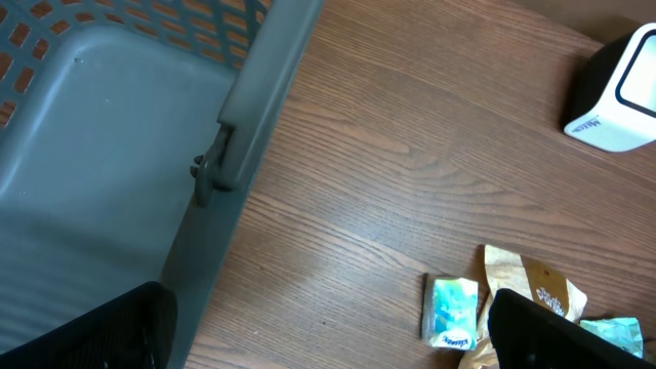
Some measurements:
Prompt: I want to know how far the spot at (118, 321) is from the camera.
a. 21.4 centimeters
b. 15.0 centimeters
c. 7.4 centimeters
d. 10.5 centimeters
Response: c

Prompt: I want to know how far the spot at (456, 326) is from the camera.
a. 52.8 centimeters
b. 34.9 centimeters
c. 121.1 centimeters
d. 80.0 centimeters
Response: b

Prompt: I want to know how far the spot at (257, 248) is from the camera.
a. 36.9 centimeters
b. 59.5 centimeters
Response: a

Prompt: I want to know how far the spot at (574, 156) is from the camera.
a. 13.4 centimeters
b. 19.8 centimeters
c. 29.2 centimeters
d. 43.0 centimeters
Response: d

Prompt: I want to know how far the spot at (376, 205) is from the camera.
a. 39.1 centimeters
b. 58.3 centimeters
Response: a

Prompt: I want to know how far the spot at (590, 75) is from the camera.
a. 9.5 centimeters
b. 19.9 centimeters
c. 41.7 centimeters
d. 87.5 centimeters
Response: c

